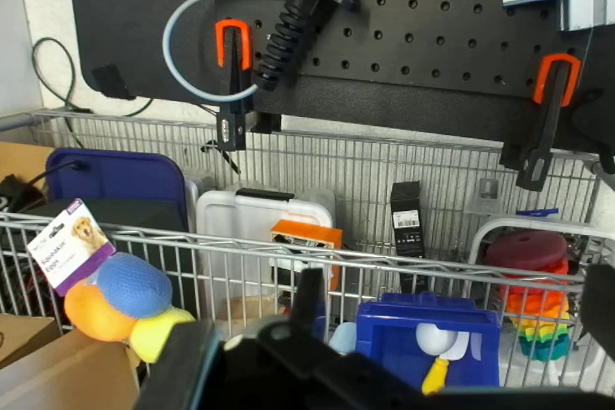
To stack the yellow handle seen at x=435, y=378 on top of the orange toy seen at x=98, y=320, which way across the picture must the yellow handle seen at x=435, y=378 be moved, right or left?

left

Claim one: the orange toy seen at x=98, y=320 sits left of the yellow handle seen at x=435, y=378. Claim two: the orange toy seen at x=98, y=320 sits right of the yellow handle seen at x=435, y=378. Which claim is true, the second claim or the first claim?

the first claim

